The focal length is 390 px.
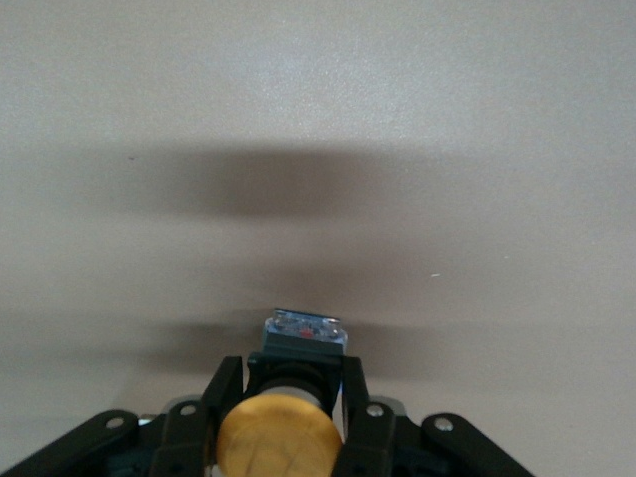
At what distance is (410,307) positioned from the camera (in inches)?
7.19

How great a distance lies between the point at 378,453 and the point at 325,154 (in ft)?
0.380

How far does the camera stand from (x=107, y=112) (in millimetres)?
164

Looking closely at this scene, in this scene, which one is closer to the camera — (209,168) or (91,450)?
(91,450)

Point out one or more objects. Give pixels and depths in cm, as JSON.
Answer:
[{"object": "yellow button", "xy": [280, 434], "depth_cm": 11.0}]

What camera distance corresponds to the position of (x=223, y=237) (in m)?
0.176

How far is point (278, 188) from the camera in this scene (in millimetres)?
170

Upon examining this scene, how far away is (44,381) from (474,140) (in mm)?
236

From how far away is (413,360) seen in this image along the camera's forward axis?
0.189 m

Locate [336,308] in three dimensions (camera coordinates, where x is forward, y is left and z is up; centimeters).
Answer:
(18.3, -0.9, -3.3)

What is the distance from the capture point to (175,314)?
0.605ft

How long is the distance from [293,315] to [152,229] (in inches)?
2.96

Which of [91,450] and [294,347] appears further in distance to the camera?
[294,347]

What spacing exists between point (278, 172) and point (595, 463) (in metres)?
0.223

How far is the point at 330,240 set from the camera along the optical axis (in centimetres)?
17.5

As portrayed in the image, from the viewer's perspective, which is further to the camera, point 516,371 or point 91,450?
point 516,371

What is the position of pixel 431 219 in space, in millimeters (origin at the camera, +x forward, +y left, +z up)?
(173, -51, 8)

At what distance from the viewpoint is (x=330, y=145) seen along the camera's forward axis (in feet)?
0.544
